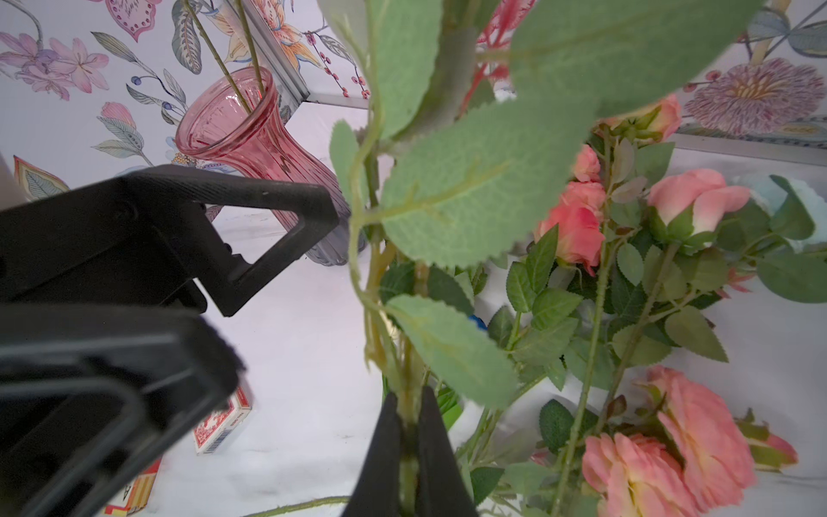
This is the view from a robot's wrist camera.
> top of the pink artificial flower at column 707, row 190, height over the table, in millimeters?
72
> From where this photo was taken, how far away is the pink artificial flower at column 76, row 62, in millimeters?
409
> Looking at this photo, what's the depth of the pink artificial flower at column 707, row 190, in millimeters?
226
